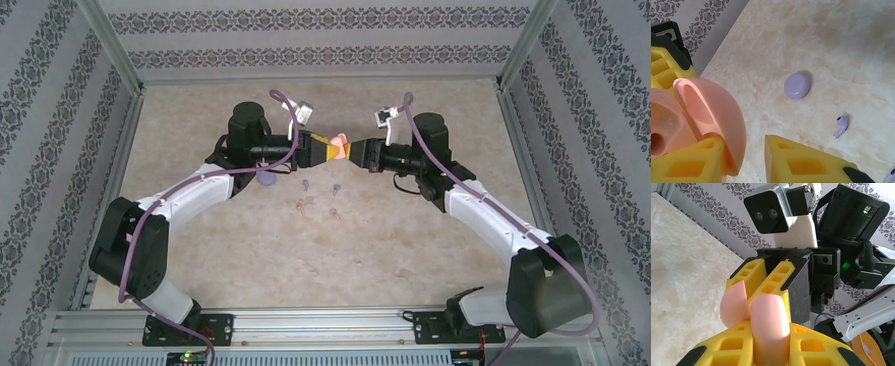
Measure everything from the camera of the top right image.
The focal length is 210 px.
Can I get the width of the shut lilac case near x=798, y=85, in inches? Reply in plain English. The width of the shut lilac case near x=798, y=85 is 2.0 inches.
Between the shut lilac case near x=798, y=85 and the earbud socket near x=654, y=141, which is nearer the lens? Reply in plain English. Looking at the earbud socket near x=654, y=141 and the shut lilac case near x=798, y=85, what sits nearer the lens is the earbud socket.
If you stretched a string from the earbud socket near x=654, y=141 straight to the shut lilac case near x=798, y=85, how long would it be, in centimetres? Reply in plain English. The actual distance between the earbud socket near x=654, y=141 and the shut lilac case near x=798, y=85 is close to 31.5 centimetres.
